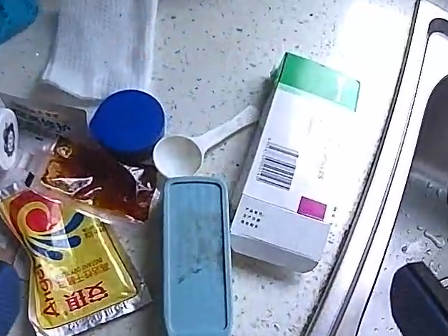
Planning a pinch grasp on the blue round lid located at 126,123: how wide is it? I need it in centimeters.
around 4 cm
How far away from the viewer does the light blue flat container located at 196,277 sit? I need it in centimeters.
around 22 cm
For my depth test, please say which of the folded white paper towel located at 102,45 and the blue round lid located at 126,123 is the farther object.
the folded white paper towel
